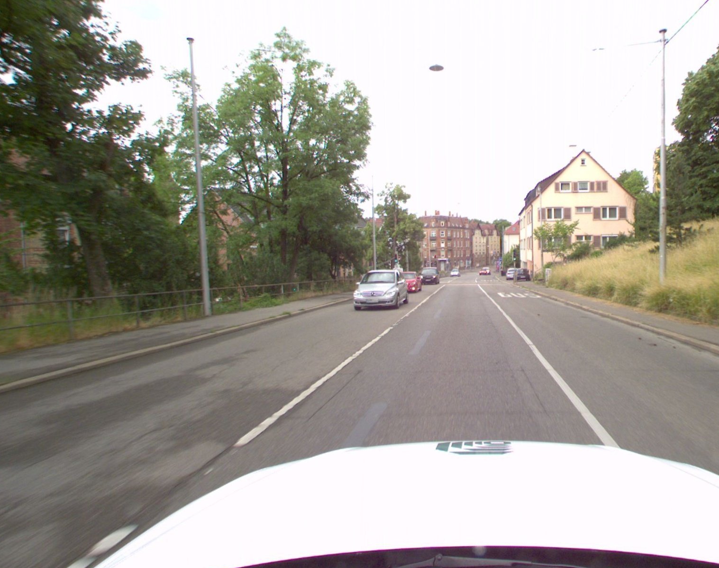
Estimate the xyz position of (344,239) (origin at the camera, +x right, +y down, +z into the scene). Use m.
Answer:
(-0.80, -3.53, 37.74)

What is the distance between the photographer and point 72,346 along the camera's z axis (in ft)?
37.1

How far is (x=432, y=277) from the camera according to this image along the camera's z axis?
4712 cm

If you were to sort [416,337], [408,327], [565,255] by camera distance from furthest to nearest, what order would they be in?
[565,255]
[408,327]
[416,337]

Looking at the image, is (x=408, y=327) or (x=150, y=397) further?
(x=408, y=327)

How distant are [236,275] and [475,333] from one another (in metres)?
16.2

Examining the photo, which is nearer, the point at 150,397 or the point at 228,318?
the point at 150,397

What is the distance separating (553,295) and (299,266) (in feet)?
62.8

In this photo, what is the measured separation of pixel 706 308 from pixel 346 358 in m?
8.68

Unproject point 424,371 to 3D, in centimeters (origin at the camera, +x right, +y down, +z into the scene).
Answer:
(103, 129, 694)

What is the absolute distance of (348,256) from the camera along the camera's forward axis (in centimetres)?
4225

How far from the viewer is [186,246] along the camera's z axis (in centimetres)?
1687

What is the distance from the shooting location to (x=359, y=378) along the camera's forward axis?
6844mm

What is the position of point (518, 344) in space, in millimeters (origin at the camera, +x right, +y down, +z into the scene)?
(3147, 1195, 8655)

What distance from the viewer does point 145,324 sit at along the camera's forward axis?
1458 centimetres

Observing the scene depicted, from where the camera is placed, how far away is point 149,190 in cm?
1717

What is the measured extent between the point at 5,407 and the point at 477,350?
662 cm

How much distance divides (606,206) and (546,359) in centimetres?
4299

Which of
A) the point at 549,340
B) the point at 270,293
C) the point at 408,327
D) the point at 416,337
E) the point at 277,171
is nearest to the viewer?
the point at 549,340

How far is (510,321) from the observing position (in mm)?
12424

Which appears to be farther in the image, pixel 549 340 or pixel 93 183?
pixel 93 183

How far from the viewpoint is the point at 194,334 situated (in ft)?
41.9

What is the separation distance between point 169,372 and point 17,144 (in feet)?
28.4
